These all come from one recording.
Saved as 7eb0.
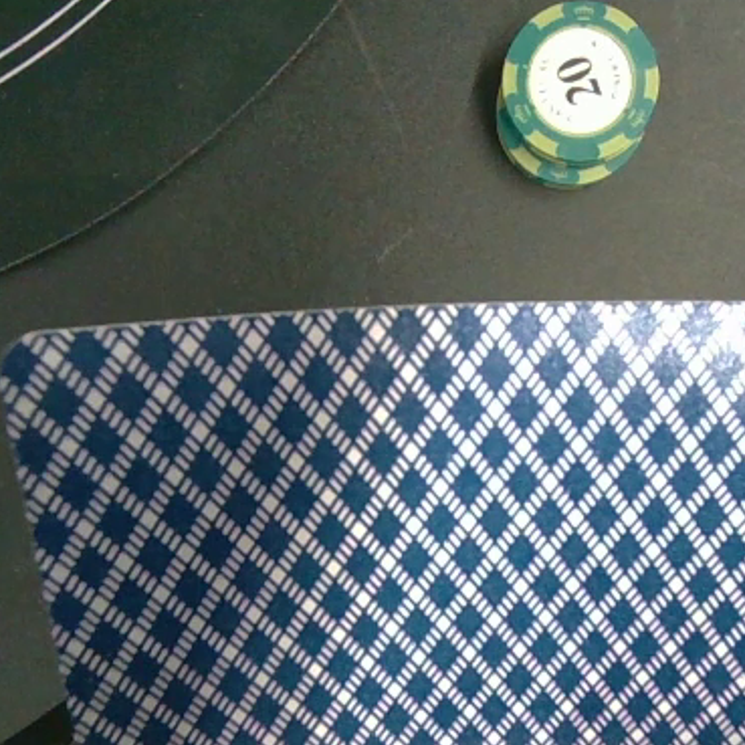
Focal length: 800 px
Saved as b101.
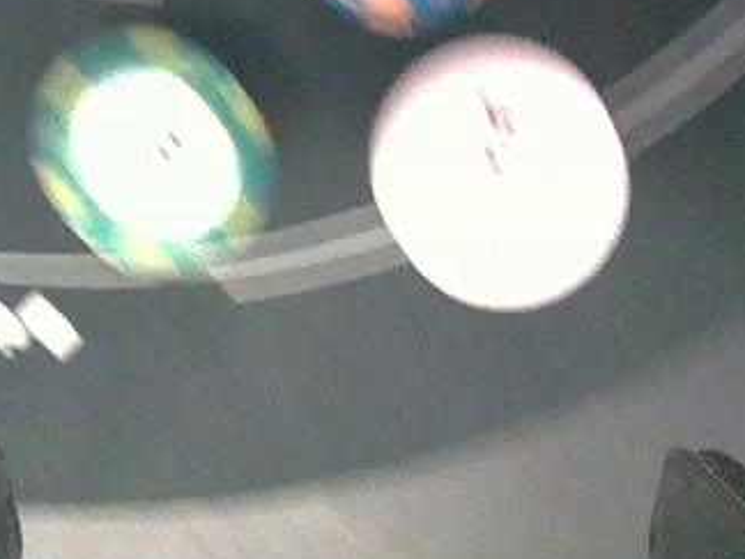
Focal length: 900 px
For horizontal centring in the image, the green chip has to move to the right.
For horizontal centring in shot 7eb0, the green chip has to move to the left.
